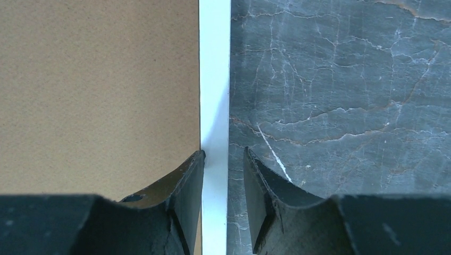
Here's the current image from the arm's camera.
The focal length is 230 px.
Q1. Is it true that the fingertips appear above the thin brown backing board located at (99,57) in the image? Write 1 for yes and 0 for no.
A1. 0

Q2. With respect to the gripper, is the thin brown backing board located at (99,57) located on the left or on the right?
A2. left

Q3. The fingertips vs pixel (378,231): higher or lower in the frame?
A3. higher

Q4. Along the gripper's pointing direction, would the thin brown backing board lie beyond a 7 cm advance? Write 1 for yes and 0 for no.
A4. 0

